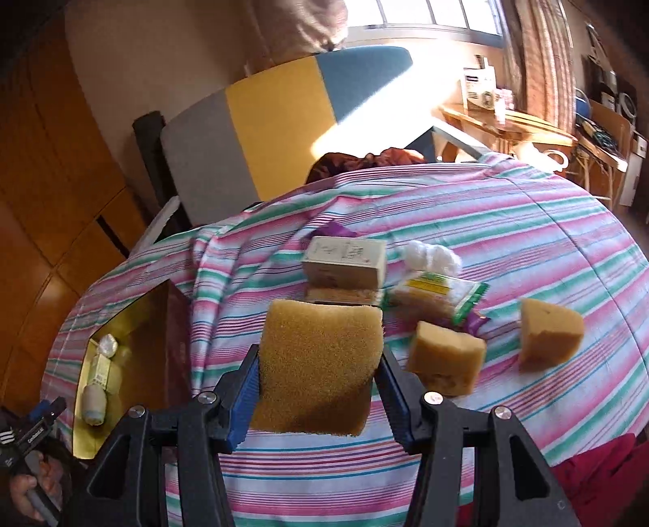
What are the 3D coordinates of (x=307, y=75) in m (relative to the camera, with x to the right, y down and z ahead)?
(-0.043, -0.768, 0.684)

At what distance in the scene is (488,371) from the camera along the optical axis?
0.655 feet

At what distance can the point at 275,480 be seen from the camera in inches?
7.04

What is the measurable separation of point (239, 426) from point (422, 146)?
1.037 meters

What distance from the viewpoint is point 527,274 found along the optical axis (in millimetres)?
255

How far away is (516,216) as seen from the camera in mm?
327

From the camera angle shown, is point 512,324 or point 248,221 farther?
point 248,221

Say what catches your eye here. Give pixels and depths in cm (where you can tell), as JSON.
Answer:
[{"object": "white wad", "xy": [432, 255], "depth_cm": 28.2}, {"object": "cluttered desk", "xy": [527, 125]}, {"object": "beige box", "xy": [345, 263], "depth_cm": 28.7}, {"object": "yellow sponge", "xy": [320, 365], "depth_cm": 9.8}, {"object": "snack packet", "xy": [438, 296], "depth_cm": 22.9}]

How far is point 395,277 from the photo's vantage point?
31.7cm

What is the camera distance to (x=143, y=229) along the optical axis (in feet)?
4.025

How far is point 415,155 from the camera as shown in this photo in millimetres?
696

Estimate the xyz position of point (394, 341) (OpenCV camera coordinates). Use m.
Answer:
(0.082, 0.063, 0.259)

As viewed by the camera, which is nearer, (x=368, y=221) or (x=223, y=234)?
(x=368, y=221)

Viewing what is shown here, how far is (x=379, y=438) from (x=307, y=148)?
935mm

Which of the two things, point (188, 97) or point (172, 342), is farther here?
point (188, 97)

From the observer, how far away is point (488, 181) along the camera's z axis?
0.414 m

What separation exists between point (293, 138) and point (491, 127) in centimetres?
74.7

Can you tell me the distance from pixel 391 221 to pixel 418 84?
0.777 metres
